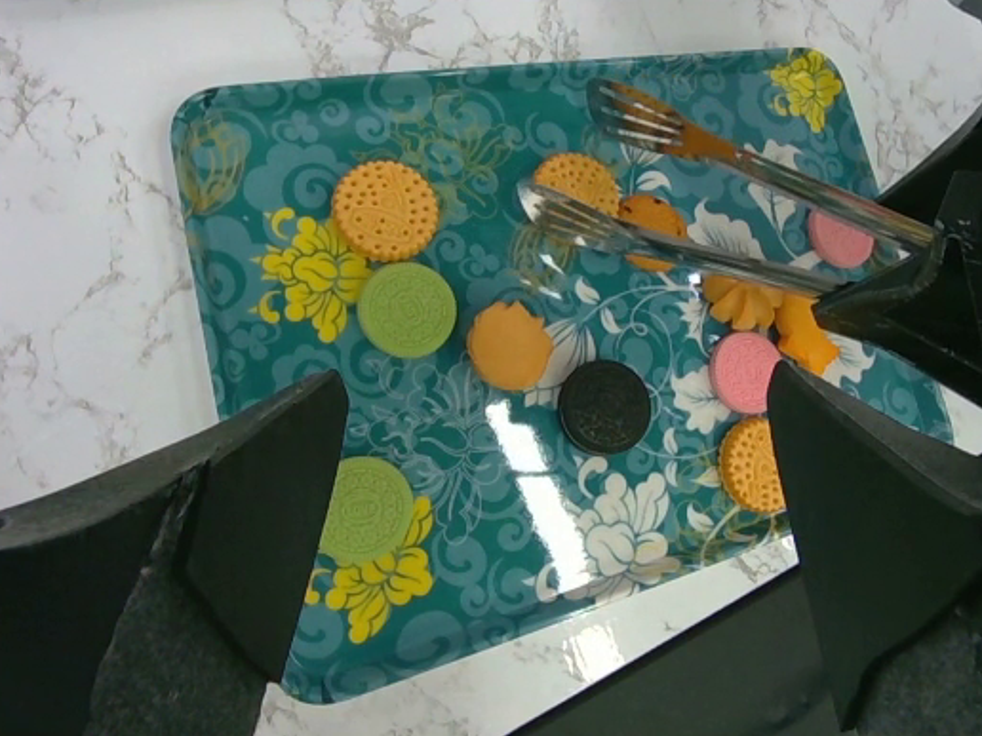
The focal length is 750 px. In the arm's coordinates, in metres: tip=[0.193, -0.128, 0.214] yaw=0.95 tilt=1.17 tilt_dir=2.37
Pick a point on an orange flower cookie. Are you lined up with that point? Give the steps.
Orange flower cookie: at (509, 347)
Spot straight below the gripper: (409, 447)
Gap right in the picture ≈ 0.040 m
Gap up in the picture ≈ 0.045 m
Picture right, in the arm's axes = (cos(yaw), sin(yaw)) = (cos(0.95), sin(0.95)) = (0.582, 0.813)
Picture up, in the arm's axes = (-sin(yaw), cos(yaw)) = (-0.813, 0.582)
Move = gap right · picture right + gap up · picture up = 0.040 · (0.582, 0.813) + 0.045 · (-0.813, 0.582) = (-0.013, 0.059) m
Goal = tip + move = (0.193, -0.128) + (-0.013, 0.059) = (0.180, -0.069) m
Distance to move = √((-0.013)² + 0.059²) = 0.060 m
Lined up (within 0.02 m)? 0.060 ≥ 0.02, so no
